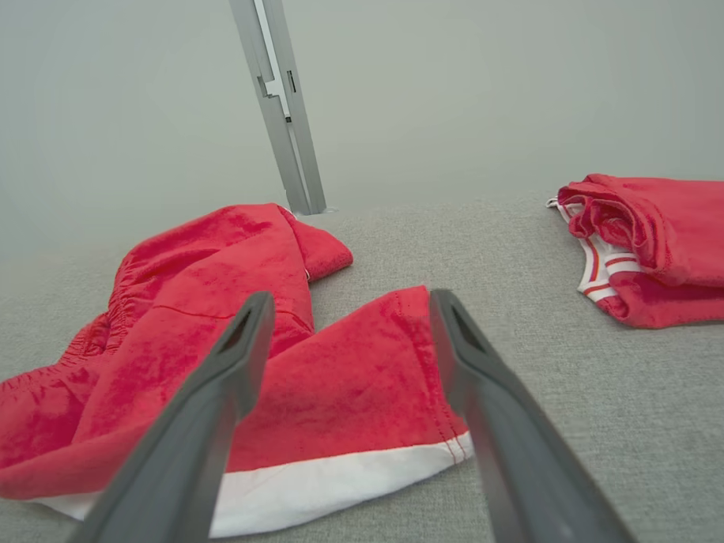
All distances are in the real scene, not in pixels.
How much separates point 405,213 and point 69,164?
77.0 cm

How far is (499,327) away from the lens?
257 millimetres

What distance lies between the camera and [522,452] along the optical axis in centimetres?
6.6

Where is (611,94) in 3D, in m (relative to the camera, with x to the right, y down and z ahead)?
(0.410, -0.291, 0.655)

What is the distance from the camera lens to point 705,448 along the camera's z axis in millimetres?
181

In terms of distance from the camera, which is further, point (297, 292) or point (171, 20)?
point (171, 20)

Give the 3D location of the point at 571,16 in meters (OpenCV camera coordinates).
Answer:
(0.320, -0.389, 0.599)

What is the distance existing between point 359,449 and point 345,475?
13mm

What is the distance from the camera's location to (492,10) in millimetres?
601

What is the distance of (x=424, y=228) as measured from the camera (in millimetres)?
392

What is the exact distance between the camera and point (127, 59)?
664 millimetres

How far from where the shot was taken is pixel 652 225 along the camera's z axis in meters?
0.26

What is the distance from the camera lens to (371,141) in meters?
0.72

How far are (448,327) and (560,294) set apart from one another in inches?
8.50

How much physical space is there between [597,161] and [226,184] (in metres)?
0.70

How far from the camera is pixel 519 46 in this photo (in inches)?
24.61

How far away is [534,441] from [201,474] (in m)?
0.06

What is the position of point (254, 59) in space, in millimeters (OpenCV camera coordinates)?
(-186, -367, 659)

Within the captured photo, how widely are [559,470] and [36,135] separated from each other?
103.2 centimetres

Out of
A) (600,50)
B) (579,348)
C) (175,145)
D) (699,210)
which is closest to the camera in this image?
(579,348)

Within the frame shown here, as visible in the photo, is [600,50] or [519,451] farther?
[600,50]

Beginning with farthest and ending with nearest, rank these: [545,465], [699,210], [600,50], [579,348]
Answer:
[600,50]
[699,210]
[579,348]
[545,465]
